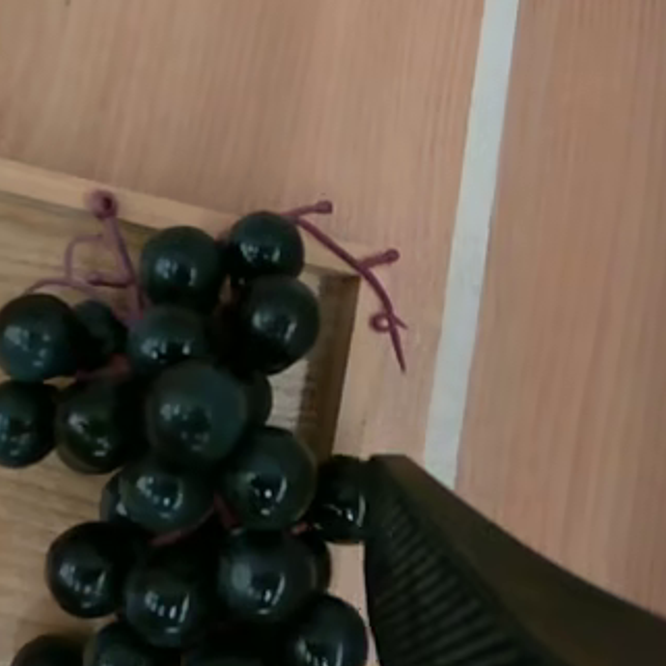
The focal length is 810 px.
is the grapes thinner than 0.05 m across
yes
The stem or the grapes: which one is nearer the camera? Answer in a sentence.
The grapes is the nearer one.
